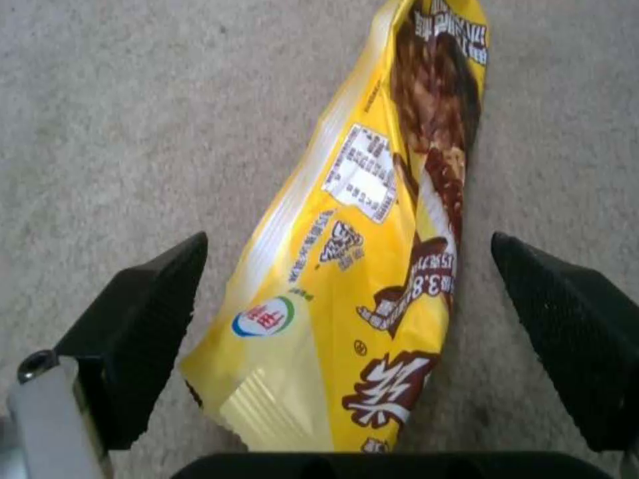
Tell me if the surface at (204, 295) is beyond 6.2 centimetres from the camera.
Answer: Yes.
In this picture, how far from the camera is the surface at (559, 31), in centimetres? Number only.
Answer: 16.8
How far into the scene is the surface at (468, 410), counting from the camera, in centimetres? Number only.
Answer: 10.9
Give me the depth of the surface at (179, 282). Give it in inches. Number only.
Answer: 3.9
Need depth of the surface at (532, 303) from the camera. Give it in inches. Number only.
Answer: 3.8
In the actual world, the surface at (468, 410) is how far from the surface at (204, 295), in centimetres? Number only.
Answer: 10.1
